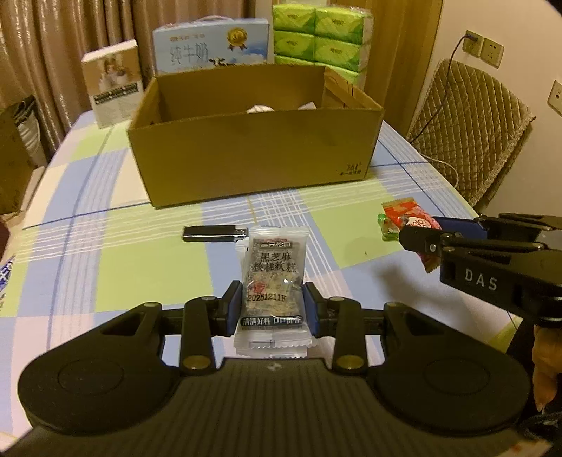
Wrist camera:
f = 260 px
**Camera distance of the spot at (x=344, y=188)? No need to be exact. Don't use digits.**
thirty-nine centimetres

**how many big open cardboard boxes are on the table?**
there's one big open cardboard box.

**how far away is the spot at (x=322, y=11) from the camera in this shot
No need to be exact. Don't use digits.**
forty-nine centimetres

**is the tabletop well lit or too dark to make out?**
it's well lit, with the tabletop clearly visible.

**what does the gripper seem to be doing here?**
picking up a clear plastic packet

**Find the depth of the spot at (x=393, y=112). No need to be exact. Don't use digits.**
ninety-three centimetres

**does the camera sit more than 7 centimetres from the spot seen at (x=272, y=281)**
yes

